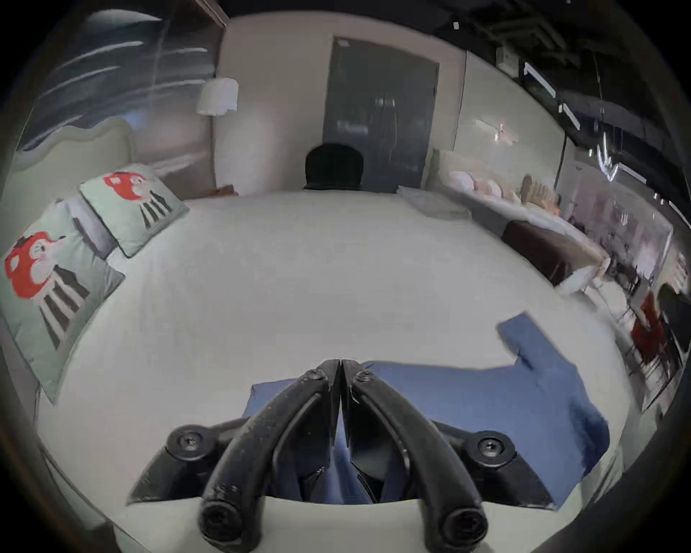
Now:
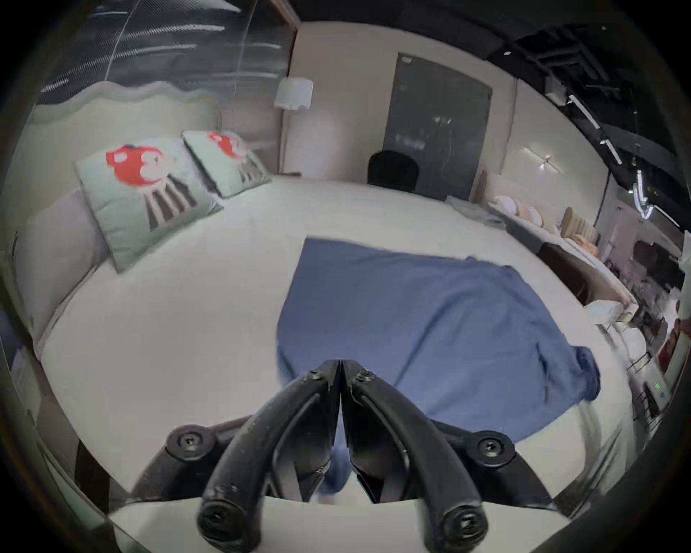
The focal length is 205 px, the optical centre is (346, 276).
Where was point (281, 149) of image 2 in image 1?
[213, 158]
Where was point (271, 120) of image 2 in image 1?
[199, 129]
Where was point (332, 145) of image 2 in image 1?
[267, 147]
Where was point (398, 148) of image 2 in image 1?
[339, 139]
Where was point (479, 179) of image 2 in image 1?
[430, 160]
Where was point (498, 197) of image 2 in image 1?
[453, 173]
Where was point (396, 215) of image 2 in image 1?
[330, 241]
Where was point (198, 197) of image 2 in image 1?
[89, 280]
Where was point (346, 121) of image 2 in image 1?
[280, 118]
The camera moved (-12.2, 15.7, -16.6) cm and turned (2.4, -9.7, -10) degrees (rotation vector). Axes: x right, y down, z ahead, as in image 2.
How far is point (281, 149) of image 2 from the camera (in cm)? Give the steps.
In image 1: (213, 158)
Lens distortion: too large to triangulate
Depth by eye: about 226.4 cm
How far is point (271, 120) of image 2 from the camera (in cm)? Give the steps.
In image 1: (199, 129)
Lens distortion: too large to triangulate
Depth by eye: about 183.0 cm
